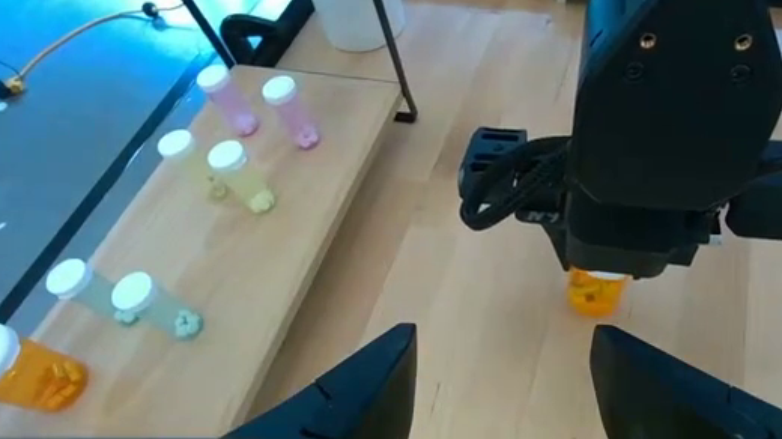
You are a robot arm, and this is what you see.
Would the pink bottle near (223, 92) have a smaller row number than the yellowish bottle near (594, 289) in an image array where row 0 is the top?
yes

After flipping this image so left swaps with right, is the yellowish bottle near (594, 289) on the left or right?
left

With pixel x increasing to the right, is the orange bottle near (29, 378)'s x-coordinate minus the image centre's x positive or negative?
negative

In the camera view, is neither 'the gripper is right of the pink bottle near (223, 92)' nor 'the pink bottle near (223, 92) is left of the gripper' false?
yes

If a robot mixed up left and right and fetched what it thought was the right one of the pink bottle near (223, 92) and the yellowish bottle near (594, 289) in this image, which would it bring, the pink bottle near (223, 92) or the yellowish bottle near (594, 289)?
the pink bottle

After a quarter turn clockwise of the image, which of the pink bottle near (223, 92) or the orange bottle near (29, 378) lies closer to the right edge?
the pink bottle

